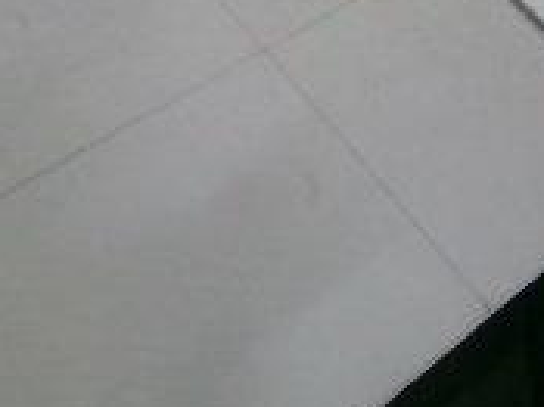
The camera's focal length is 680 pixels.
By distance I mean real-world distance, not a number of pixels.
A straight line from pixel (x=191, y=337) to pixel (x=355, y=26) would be 12.2 cm long.
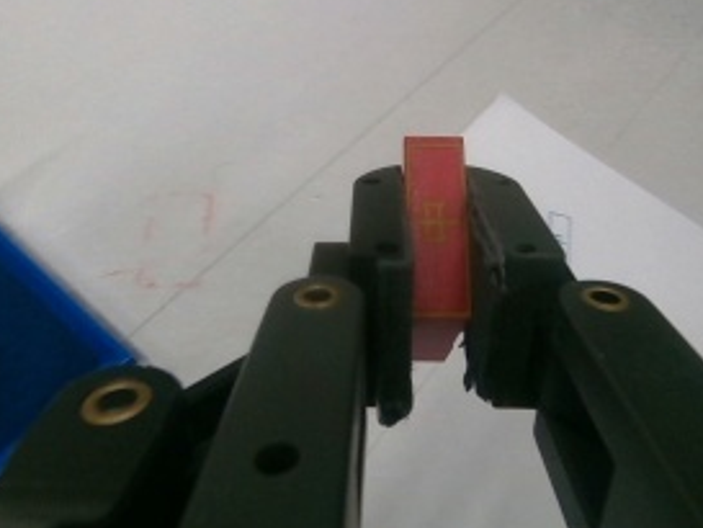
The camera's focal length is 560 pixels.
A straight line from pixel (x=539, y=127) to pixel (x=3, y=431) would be 24.6 cm long.
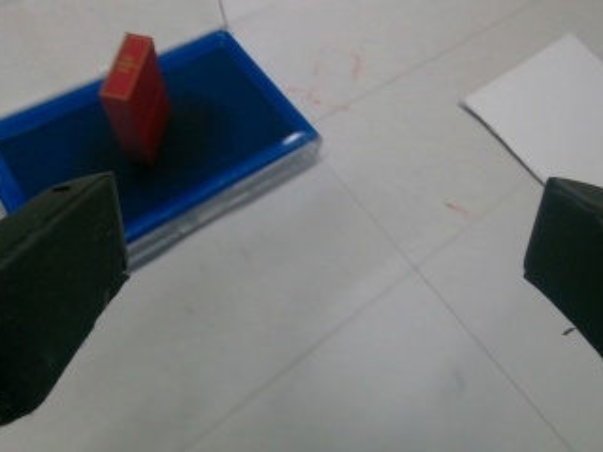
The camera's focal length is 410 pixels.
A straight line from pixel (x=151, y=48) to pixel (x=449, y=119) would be 16.0 cm long.
